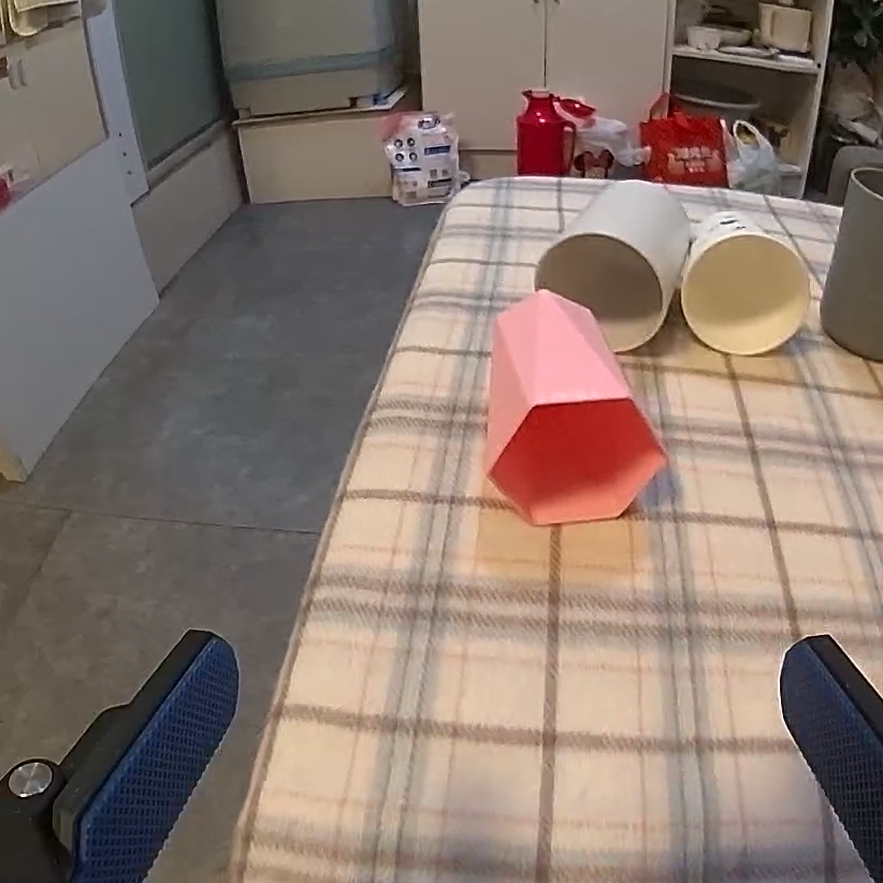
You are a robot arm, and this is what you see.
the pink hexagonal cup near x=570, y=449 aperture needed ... 6 cm
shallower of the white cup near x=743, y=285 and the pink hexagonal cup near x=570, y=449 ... the pink hexagonal cup
